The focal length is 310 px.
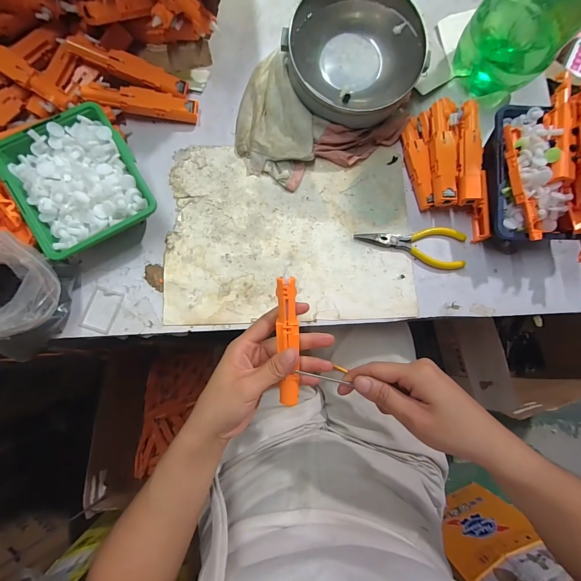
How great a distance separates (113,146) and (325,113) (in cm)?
22.1

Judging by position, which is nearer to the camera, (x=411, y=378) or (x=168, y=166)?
(x=411, y=378)

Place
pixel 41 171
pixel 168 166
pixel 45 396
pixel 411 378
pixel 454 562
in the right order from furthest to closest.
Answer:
1. pixel 45 396
2. pixel 454 562
3. pixel 168 166
4. pixel 41 171
5. pixel 411 378

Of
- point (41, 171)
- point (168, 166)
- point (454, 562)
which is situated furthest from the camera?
point (454, 562)

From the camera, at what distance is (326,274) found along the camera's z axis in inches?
13.84

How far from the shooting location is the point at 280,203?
1.188 feet

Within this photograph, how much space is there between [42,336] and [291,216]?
284mm

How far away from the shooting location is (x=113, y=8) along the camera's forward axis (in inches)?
12.05

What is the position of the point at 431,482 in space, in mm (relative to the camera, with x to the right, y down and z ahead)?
(179, 243, 396)

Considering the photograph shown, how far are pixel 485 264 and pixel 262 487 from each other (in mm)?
369

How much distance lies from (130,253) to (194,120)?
0.559 ft

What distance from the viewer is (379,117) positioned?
0.358 meters

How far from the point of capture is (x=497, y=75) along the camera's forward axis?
1.238 feet

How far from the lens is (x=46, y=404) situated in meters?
0.797

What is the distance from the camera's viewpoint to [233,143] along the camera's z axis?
0.371 m

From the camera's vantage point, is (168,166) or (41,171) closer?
(41,171)

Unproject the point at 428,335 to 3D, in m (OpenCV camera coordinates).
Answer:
(0.485, 0.157, 1.100)

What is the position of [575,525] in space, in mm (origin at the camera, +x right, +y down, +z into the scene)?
(228, 188, 250)

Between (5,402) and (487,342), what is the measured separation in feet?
3.589

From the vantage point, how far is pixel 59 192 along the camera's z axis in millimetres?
289

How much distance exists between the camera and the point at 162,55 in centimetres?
35.4

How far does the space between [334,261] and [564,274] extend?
270mm

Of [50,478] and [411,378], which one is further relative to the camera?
[50,478]
